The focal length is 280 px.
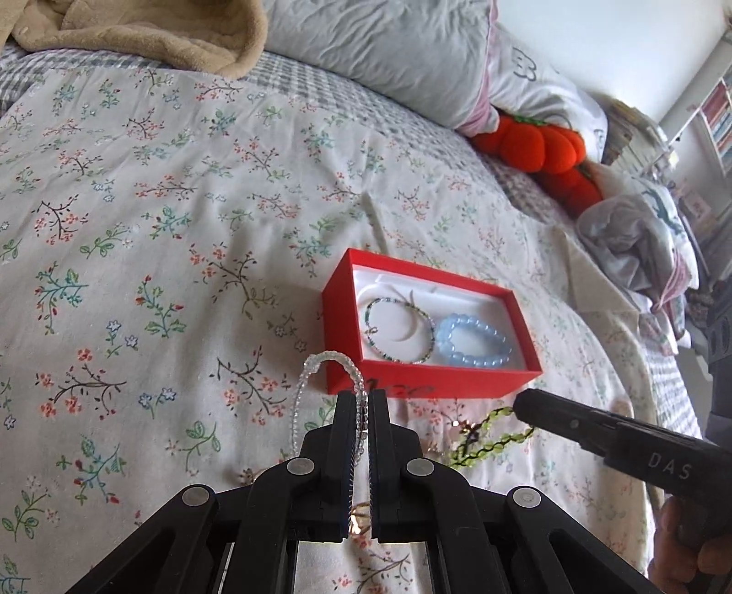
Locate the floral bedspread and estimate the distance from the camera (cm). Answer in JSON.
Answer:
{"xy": [137, 274], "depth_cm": 20.3}

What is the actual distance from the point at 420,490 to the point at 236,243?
0.812 feet

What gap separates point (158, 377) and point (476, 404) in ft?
0.845

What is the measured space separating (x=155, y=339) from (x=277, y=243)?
13.8cm

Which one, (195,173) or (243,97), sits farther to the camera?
(243,97)

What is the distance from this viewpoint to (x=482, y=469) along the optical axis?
244 millimetres

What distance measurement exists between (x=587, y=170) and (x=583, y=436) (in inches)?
38.80

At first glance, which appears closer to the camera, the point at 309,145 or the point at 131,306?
the point at 131,306

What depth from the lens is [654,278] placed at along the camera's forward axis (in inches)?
23.90

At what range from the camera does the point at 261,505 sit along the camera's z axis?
0.063m

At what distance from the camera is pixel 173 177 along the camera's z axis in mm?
278

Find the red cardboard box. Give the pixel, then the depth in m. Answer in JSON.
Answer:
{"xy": [421, 384], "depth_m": 0.238}

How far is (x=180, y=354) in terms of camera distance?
190 millimetres

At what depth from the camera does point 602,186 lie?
746mm

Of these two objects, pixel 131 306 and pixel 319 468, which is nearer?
pixel 319 468

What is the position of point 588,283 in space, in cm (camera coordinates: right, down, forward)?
(42.2, -4.7, 54.4)

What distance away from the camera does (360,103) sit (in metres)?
0.537

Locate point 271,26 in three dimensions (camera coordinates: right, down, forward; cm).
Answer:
(-18.7, -55.2, 47.0)

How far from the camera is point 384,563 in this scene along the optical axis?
0.563 ft
